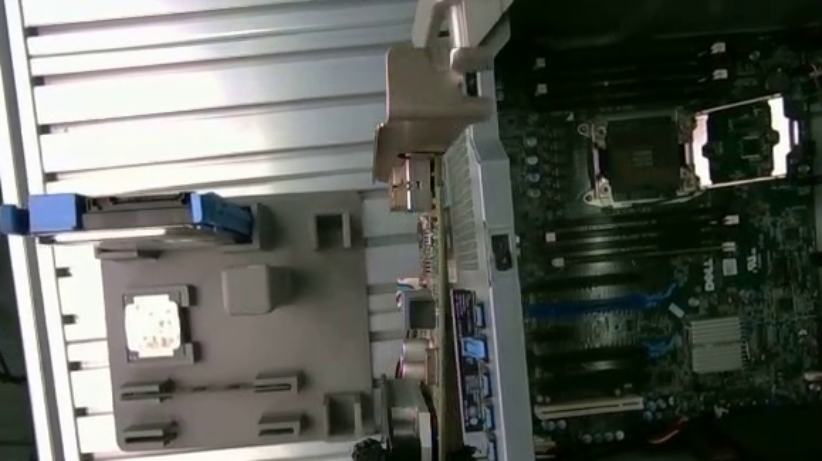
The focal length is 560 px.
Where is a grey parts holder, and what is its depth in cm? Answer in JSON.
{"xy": [237, 342], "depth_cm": 46.8}
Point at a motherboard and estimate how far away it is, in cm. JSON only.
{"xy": [663, 180], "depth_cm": 45.0}
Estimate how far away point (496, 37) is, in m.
0.311
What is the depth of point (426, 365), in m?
0.160
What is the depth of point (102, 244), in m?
0.408
